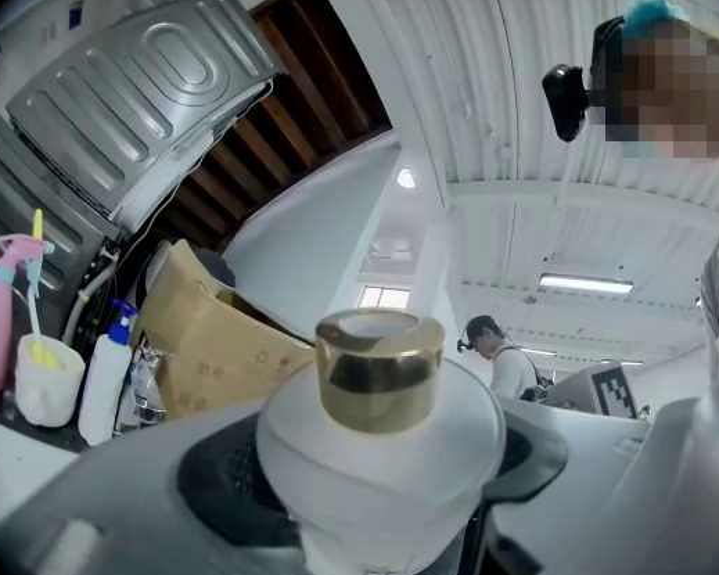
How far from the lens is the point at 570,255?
179.1cm

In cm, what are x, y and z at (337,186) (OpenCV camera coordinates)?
(-18.3, -80.2, 157.8)

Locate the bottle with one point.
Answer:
(381, 427)

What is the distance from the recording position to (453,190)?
173.1cm

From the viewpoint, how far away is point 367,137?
4.875ft

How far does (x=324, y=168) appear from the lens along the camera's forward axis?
1.93 metres

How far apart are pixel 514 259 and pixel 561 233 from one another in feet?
2.39

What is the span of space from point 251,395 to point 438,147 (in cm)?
182.4

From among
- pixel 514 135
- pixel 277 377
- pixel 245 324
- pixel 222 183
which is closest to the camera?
pixel 245 324

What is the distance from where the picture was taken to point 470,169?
5.279 ft

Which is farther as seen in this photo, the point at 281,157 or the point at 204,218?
the point at 204,218

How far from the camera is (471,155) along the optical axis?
1487 millimetres

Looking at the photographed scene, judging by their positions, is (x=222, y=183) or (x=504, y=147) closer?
(x=504, y=147)

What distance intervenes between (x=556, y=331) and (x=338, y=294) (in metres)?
5.00

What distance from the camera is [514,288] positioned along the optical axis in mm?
2820

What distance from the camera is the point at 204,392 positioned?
1.131ft

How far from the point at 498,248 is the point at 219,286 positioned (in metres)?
2.81

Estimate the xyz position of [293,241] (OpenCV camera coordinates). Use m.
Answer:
(-0.468, -0.321, 1.436)
